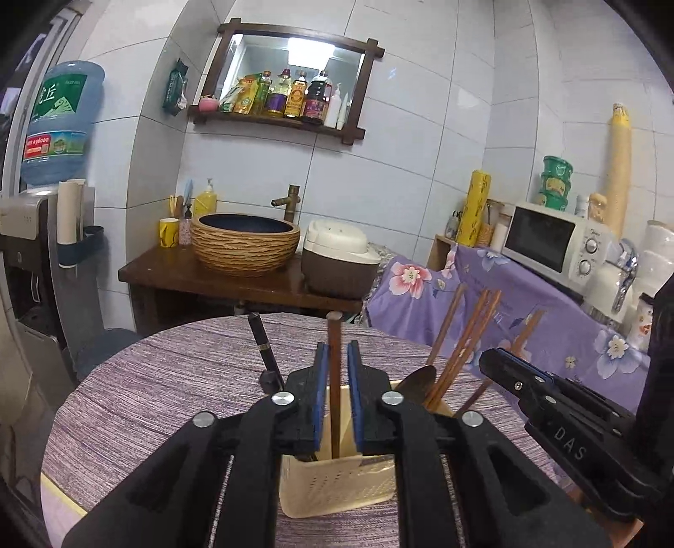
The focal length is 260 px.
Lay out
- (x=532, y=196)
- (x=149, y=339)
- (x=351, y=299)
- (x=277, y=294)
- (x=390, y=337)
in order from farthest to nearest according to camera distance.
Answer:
(x=532, y=196), (x=351, y=299), (x=277, y=294), (x=390, y=337), (x=149, y=339)

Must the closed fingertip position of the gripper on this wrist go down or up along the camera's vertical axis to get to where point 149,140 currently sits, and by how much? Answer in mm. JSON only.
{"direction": "up", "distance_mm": 510}

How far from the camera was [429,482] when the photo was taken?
45 mm

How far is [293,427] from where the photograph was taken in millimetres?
70

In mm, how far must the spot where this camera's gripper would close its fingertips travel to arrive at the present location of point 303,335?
412

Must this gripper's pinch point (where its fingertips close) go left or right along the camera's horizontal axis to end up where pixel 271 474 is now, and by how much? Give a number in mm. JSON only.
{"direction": "left", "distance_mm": 16}

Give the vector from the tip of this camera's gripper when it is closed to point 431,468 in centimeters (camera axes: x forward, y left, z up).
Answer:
(-8.2, -2.3, -1.1)

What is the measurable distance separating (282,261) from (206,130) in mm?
709

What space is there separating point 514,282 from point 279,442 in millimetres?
929

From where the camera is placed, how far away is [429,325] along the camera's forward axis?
77.8 centimetres

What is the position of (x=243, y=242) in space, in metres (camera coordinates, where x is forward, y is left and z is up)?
(0.677, 0.261, 0.112)

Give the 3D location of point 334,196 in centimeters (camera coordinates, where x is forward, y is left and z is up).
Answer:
(109.8, 1.3, 38.2)

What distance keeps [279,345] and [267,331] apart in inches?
1.99

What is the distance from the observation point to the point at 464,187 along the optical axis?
118.7 centimetres

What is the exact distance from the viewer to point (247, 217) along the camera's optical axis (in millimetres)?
958

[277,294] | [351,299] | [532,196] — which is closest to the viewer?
[277,294]

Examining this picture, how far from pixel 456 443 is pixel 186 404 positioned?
359 mm

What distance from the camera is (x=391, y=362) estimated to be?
49.6 cm

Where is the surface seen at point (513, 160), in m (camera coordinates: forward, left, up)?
(0.928, -0.844, 0.587)

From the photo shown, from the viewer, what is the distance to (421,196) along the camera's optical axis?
1167 mm

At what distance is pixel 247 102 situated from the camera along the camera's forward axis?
0.790 metres

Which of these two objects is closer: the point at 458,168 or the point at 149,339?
the point at 149,339

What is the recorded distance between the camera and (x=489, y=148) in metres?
1.084

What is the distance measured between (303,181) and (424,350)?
0.845m

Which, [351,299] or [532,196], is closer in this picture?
[351,299]

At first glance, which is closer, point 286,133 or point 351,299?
point 351,299

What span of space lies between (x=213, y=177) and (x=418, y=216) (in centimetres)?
97.6
